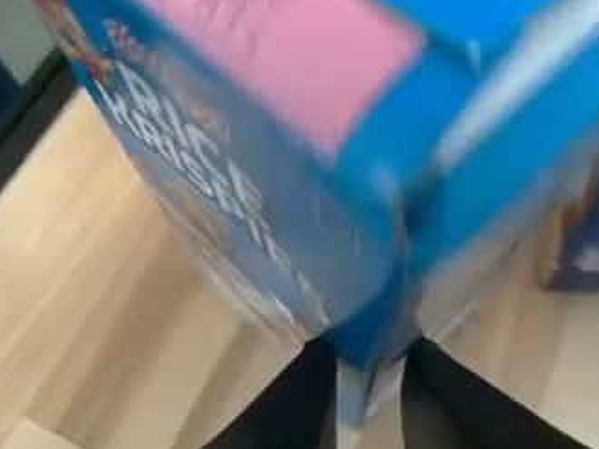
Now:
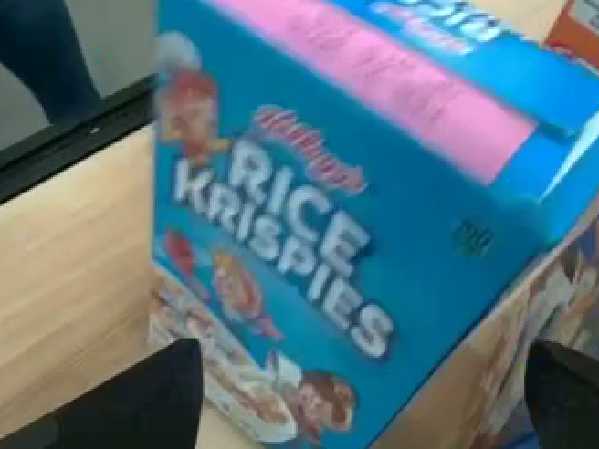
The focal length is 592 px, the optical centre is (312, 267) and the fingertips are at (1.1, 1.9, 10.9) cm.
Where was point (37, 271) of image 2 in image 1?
[47, 260]
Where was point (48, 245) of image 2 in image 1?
[47, 233]
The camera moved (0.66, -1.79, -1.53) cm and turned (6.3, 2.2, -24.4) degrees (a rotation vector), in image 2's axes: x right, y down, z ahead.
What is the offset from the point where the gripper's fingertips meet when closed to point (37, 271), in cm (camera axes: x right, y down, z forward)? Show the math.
In image 1: (47, 260)
Lens distortion: small
Corrected for the turn = (47, 260) rotated by (-6.3, -2.2, 24.4) degrees = (35, 208)
Parallax in y = 208 - 271 = -63 px
Pixels from centre = 208 - 267 = -59 px
Depth = (focal length * move down - pixels from centre * move ahead) / parallax = (592 * (-1.79) - (-59) * (-1.53)) / (-63) = (-1059.68 - 90.27) / (-63) = -1149.95 / (-63) = 18.3 cm
Right of the camera = (x - centre x) * depth / focal length = (37 - 312) * 18.3 / 592 = -8.5 cm
Down from the camera = (y - centre y) * depth / focal length = (271 - 267) * 18.3 / 592 = 0.1 cm
Offset = (right, down, depth) - fingertips = (-8.5, 0.1, 18.3) - (1.1, 1.9, 10.9) = (-9.6, -1.8, 7.4) cm
Is that point where the fingertips would close? no
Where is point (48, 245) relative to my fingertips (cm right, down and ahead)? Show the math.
In image 1: (47, 233)
Lens distortion: small
Corrected for the turn = (47, 233) rotated by (-6.3, -2.2, 24.4) degrees = (47, 184)
Parallax in y = 184 - 245 = -61 px
Pixels from centre = 184 - 267 = -83 px
Depth = (focal length * move down - pixels from centre * move ahead) / parallax = (592 * (-1.79) - (-83) * (-1.53)) / (-61) = (-1059.68 - 126.99) / (-61) = -1186.67 / (-61) = 19.5 cm
Right of the camera = (x - centre x) * depth / focal length = (48 - 312) * 19.5 / 592 = -8.7 cm
Down from the camera = (y - centre y) * depth / focal length = (245 - 267) * 19.5 / 592 = -0.7 cm
Offset = (right, down, depth) - fingertips = (-8.7, -0.7, 19.5) - (1.1, 1.9, 10.9) = (-9.8, -2.6, 8.6) cm
Is that point where the fingertips would close? no
